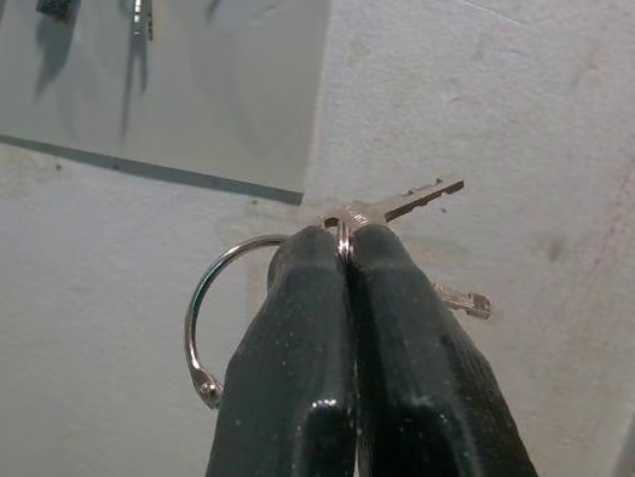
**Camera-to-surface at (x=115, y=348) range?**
Approx. 461 mm

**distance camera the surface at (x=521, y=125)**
Approx. 325 mm

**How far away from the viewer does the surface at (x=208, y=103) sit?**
Approx. 349 mm

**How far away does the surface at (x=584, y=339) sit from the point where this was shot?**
Approx. 372 mm

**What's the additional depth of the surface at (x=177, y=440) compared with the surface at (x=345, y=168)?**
Approx. 131 mm

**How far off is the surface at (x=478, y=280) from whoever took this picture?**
Approx. 370 mm

